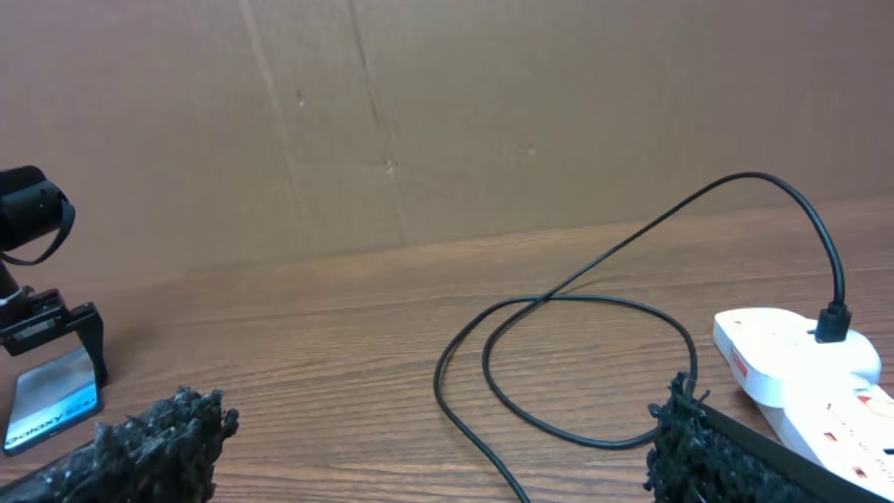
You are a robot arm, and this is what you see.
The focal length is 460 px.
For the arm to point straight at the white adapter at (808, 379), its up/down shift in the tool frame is 105mm down.
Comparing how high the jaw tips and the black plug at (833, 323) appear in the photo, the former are lower.
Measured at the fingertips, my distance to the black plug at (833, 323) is 283mm.
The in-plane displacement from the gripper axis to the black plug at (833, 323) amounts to 227mm right and 77mm down.
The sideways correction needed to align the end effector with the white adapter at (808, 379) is 211mm right.
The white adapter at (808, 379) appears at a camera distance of 260mm.
